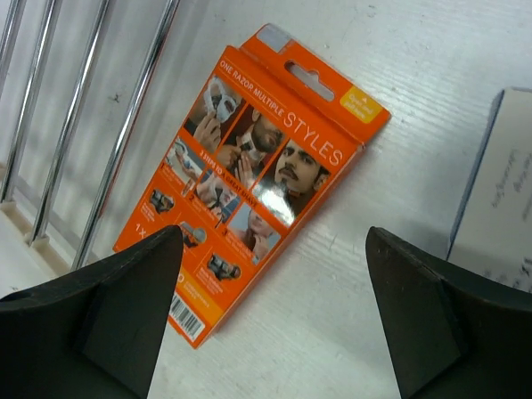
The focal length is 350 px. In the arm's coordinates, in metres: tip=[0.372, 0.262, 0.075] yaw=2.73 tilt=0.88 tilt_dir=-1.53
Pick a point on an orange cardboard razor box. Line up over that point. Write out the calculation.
Orange cardboard razor box: at (277, 126)
Spot straight below the gripper: (303, 213)
Gap right in the image ≈ -0.014 m
Gap up in the image ≈ 0.045 m
Image right, in the arm's axes = (cos(yaw), sin(yaw)) = (cos(2.73), sin(2.73)) = (-0.916, 0.400)
Image up, in the arm's axes = (-sin(yaw), cos(yaw)) = (-0.400, -0.916)
Move = gap right × image right + gap up × image up = -0.014 × (-0.916, 0.400) + 0.045 × (-0.400, -0.916) = (-0.005, -0.047) m
Goal = tip + move = (0.372, 0.262) + (-0.005, -0.047) = (0.367, 0.215) m
Distance to move = √((-0.005)² + (-0.047)²) = 0.047 m
Lined up already (within 0.02 m)? 0.047 ≥ 0.02, so no
